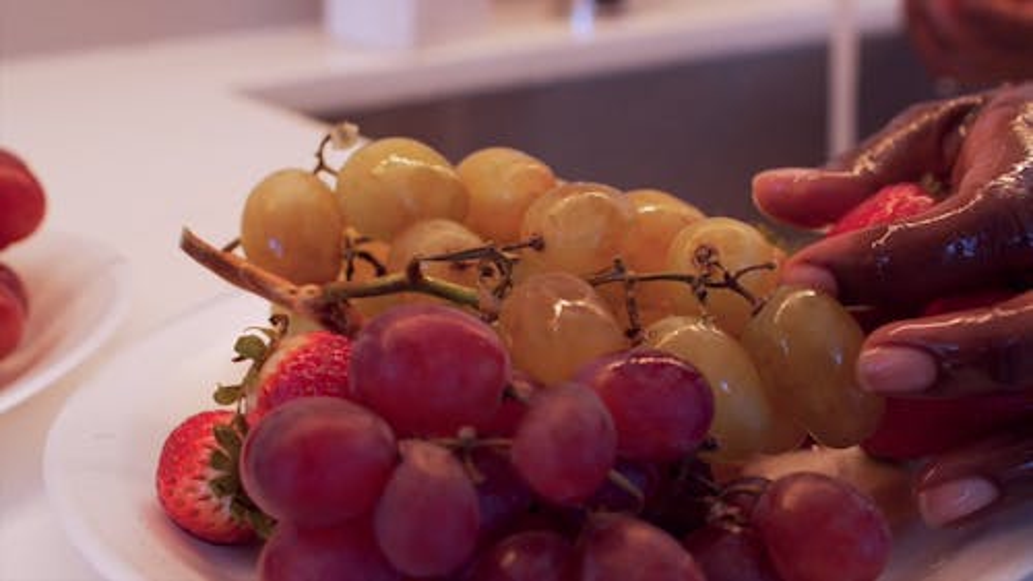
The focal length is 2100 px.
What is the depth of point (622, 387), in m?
0.333
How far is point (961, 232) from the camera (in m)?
0.379
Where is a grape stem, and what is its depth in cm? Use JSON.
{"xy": [325, 294], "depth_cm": 35.8}
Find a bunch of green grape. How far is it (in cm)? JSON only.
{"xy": [581, 280], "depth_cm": 37.0}
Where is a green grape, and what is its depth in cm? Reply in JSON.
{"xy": [812, 364], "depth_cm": 37.2}
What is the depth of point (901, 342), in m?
0.360
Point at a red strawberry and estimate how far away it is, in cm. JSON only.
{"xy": [203, 478], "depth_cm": 37.2}
